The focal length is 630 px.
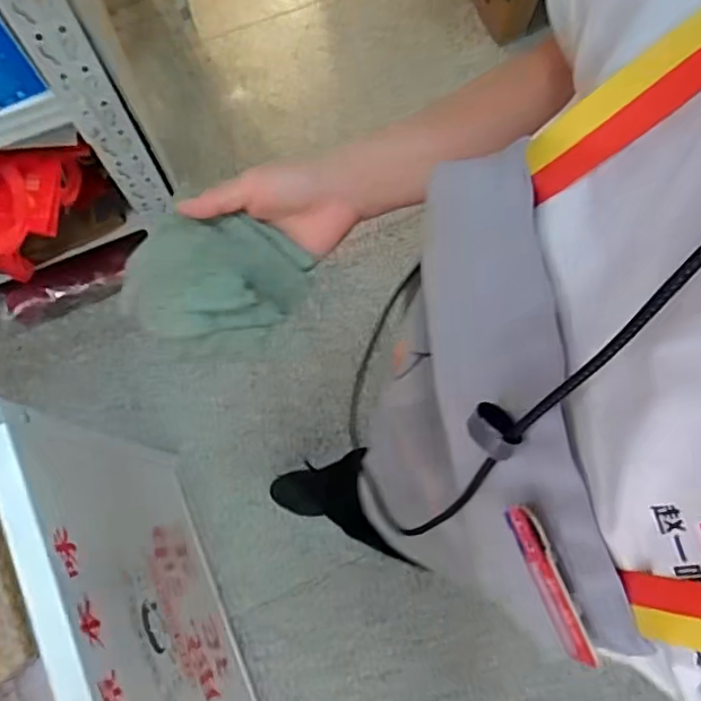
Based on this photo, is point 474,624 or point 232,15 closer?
point 474,624

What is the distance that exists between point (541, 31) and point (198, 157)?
81.4 cm

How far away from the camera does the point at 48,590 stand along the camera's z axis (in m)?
0.623

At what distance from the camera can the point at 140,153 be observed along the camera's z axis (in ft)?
3.441

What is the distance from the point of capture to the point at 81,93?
882 mm

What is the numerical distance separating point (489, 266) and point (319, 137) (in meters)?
1.224

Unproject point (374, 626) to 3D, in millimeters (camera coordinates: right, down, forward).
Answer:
(48, 544, 1248)

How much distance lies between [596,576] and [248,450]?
1072 millimetres

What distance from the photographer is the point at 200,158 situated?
1.391m

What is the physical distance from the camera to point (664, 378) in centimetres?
23.1

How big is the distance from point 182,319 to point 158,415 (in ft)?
2.925

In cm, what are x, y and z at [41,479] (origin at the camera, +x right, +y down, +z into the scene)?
(-58.0, 24.3, 119.0)

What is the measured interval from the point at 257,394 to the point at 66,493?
40.6 centimetres

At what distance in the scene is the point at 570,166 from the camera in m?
0.267

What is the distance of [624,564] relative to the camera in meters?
0.261

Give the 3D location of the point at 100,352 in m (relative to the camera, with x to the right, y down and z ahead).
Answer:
(-0.534, 0.004, 1.354)

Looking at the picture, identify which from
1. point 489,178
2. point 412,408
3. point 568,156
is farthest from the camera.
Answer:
point 412,408

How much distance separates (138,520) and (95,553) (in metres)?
0.094

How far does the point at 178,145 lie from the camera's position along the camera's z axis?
53.79 inches

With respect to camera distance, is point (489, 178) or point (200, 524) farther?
point (200, 524)

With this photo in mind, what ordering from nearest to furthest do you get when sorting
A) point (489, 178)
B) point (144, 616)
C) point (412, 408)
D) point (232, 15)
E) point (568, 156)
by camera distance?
1. point (568, 156)
2. point (489, 178)
3. point (412, 408)
4. point (144, 616)
5. point (232, 15)

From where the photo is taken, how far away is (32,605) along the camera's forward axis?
24.10 inches

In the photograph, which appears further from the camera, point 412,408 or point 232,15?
point 232,15
